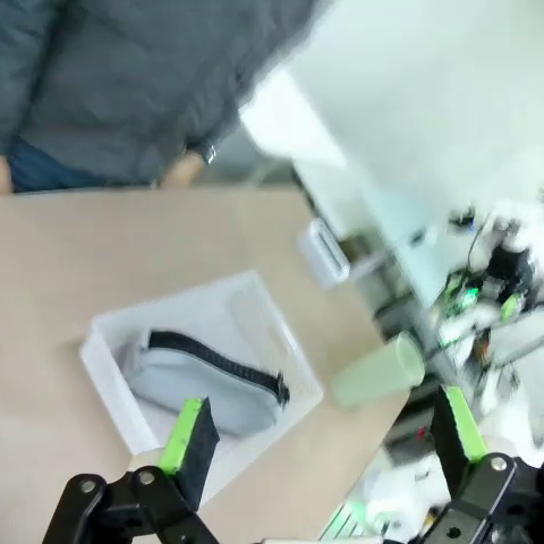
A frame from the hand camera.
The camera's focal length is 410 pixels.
If this scene were split into depth-ordered layers for compositing, would the layer for the cup sit below the layer for the grey pouch?
Answer:
yes
To carry the grey pouch over to the cup, should the arm head toward the left side of the frame?
Answer:
no
For an observer way out past the cup and the grey pouch, facing the camera, which would be the foreground object, the grey pouch or the cup?
Answer:
the cup
Suppose the picture is reflected across a vertical line. Would the grey pouch then sit to the left or right of the cup?
Answer:
right
